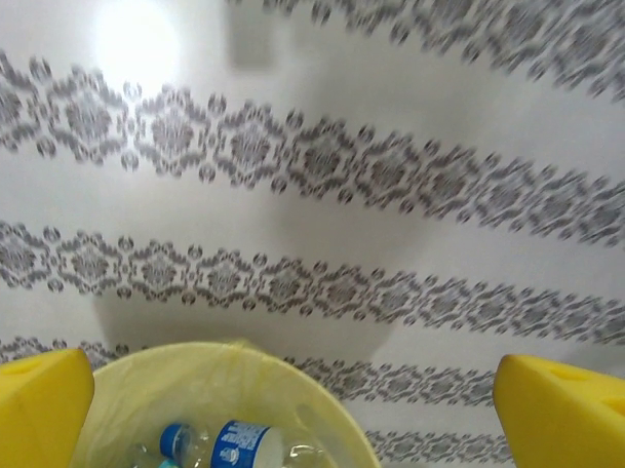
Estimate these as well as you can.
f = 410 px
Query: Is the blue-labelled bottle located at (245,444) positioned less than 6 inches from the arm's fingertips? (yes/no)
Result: No
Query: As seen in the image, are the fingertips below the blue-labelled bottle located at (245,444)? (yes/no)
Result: No
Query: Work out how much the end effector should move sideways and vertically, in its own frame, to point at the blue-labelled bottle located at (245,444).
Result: Left 1.6 inches; down 9.8 inches
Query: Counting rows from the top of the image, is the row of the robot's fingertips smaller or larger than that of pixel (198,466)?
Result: Smaller
